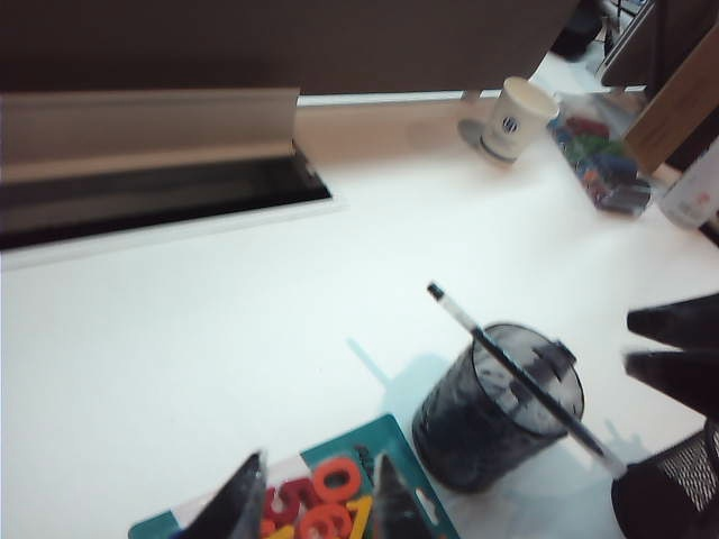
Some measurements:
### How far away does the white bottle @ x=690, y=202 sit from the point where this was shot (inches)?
Depth: 27.2in.

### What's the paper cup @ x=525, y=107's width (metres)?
0.059m wide.

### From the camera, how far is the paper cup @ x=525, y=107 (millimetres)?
Close to 586mm.

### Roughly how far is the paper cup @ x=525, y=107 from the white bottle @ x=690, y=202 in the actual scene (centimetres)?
29.0cm

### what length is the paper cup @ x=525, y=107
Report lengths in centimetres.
I'd say 9.6cm.

